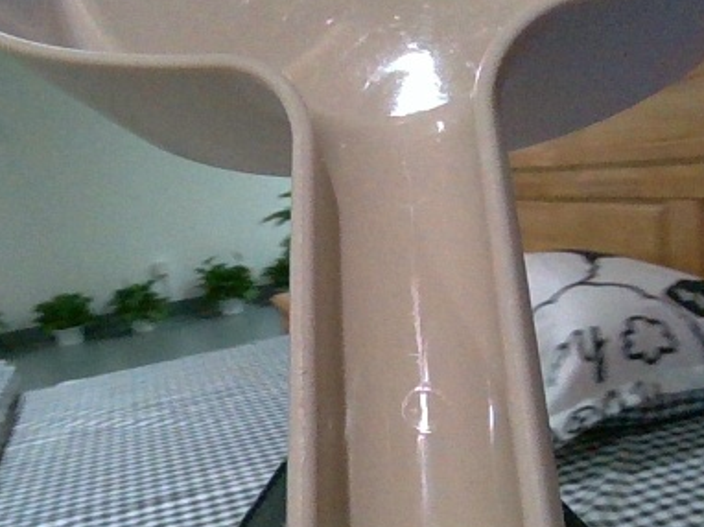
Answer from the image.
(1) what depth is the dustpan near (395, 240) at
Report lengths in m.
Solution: Roughly 0.10 m
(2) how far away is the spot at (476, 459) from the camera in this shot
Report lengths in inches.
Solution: Roughly 3 in
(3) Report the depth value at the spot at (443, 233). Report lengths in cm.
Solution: Roughly 10 cm
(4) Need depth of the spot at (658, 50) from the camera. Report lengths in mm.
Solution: Roughly 117 mm
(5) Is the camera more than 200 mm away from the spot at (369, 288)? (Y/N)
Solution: N
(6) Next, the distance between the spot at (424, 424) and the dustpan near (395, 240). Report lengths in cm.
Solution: Roughly 3 cm
